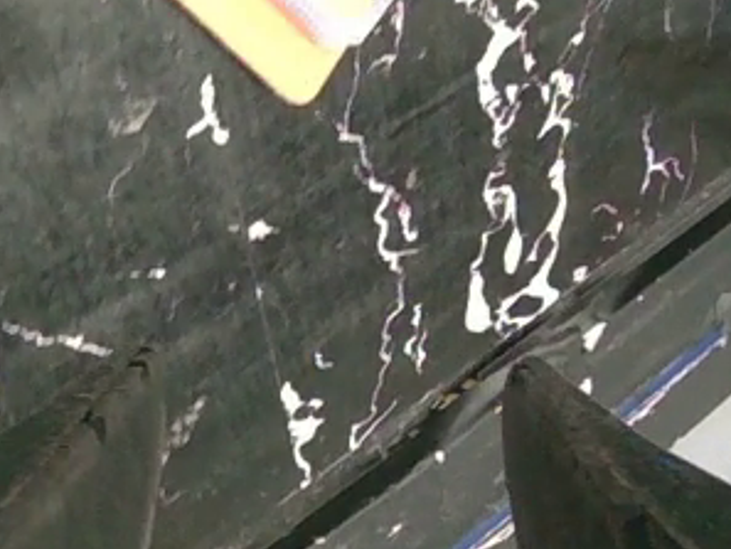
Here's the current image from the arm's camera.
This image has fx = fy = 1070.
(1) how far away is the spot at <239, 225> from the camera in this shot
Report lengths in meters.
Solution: about 0.230 meters
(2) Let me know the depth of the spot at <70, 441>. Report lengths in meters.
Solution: about 0.107 meters
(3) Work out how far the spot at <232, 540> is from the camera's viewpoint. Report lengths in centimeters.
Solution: about 29.4 centimeters
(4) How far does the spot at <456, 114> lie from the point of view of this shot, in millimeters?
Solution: about 259 millimeters
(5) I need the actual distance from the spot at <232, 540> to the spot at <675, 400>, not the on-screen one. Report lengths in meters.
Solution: about 0.234 meters
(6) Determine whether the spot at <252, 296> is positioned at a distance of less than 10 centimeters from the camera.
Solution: no
